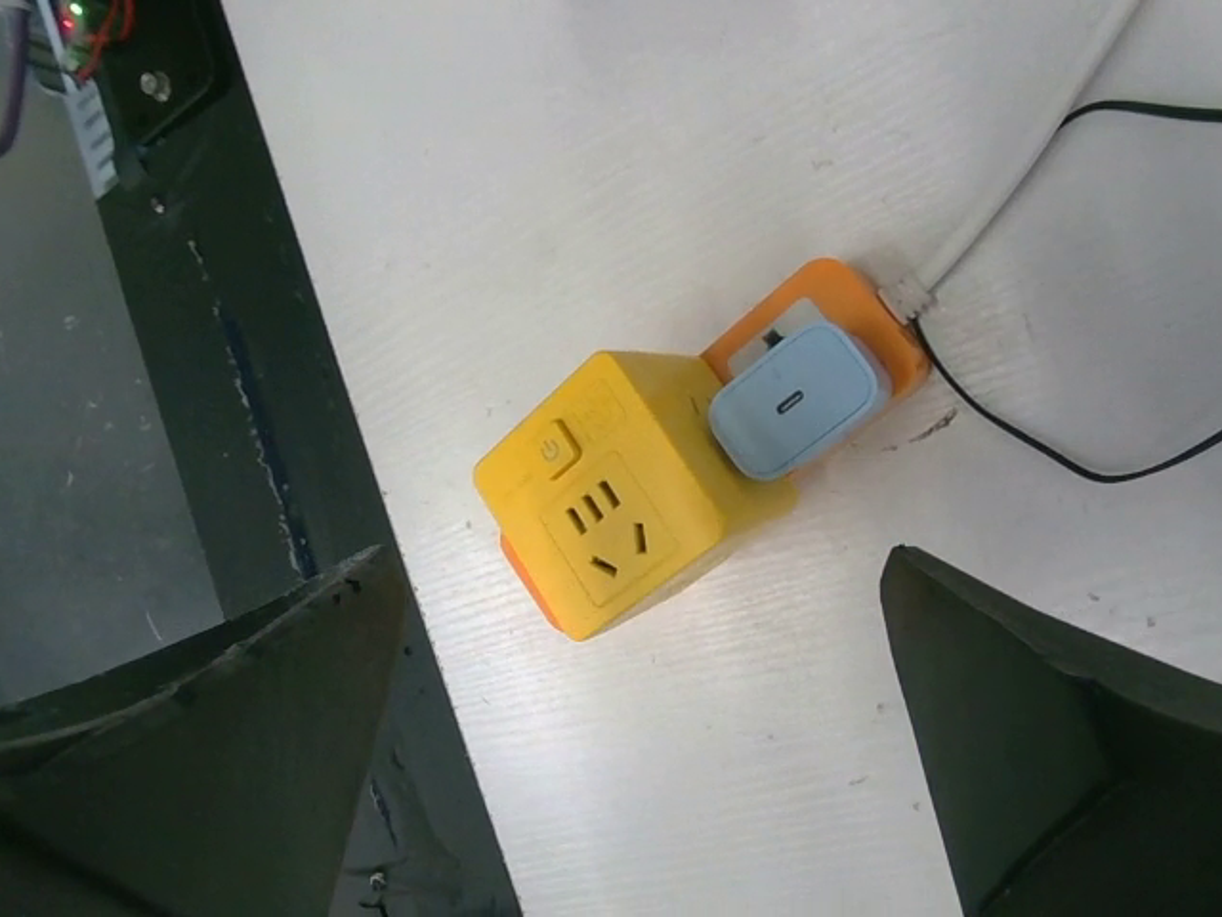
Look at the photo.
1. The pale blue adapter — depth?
8.2 inches
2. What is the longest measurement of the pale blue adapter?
1.7 inches
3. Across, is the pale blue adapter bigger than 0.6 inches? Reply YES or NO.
YES
